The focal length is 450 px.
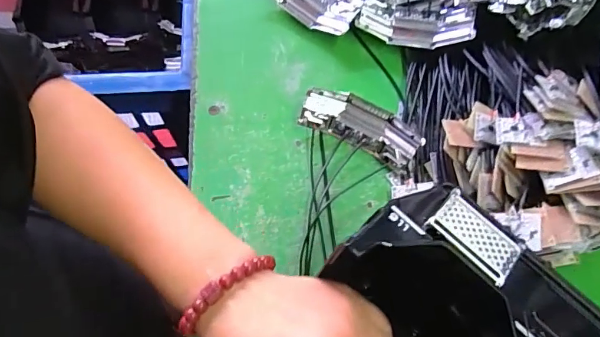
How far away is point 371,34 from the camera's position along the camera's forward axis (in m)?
0.406

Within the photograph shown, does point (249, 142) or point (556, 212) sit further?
point (249, 142)

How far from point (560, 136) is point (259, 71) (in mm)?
244

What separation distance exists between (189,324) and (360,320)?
0.303 feet

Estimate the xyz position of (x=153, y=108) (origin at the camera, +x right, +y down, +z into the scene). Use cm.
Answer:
(-14.9, -6.1, 45.8)

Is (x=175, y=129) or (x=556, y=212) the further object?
(x=175, y=129)

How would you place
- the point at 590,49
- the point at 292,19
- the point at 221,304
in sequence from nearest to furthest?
the point at 221,304 < the point at 590,49 < the point at 292,19

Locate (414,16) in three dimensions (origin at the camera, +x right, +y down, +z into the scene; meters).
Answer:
(0.101, -0.134, 0.400)

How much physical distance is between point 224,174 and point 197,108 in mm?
67

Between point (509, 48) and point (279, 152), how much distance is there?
205 millimetres

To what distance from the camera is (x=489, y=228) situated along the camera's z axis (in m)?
0.245

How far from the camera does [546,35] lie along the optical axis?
14.26 inches

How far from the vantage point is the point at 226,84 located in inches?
15.69

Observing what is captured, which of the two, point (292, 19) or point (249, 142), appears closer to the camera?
point (249, 142)

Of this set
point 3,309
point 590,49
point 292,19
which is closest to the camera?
point 3,309

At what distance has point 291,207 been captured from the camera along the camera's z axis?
1.162ft

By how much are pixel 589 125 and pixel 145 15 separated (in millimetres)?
816

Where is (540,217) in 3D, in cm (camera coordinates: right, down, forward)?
(16.0, 3.3, 30.2)

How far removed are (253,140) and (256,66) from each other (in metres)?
0.075

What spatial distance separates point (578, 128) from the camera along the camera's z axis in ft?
0.991

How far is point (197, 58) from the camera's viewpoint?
0.409 metres

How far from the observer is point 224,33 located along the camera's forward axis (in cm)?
42.2

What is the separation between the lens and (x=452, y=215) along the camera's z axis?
0.794ft
